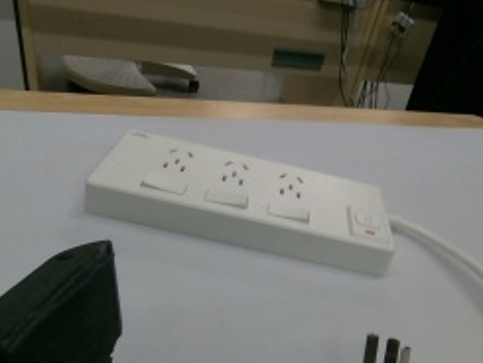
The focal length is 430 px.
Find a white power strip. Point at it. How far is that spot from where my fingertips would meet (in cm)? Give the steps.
Where the fingertips would meet: pixel (303, 259), depth ≈ 11.4 cm
White power strip: pixel (178, 186), depth ≈ 29.4 cm
Forward = object depth - fingertip depth = 29.4 - 11.4 = 18.0 cm
Right of the fingertips ≈ -7.0 cm
Down from the fingertips ≈ -3.8 cm
Distance = √(forward² + right² + down²) = √(18.0² + (-7.0)² + (-3.8)²) = 19.7 cm
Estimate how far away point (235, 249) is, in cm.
29.6
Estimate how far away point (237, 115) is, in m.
0.528
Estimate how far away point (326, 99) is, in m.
1.898
